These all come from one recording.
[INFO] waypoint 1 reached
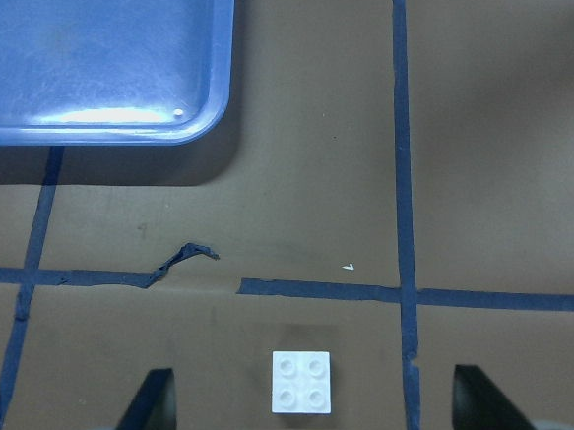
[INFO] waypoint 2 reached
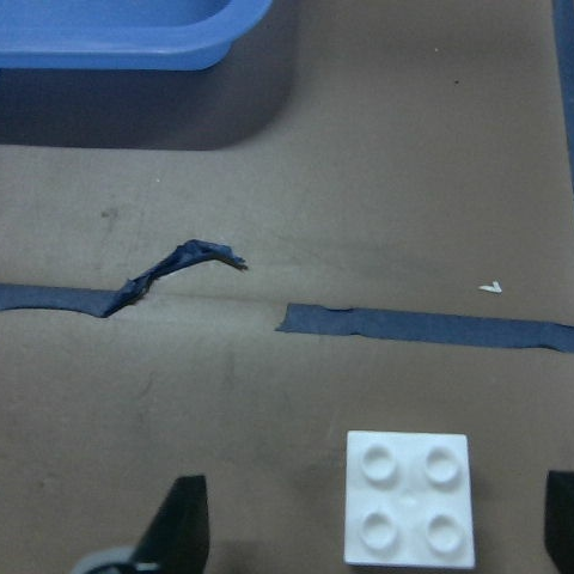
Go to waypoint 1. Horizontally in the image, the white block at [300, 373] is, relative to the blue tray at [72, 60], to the right.
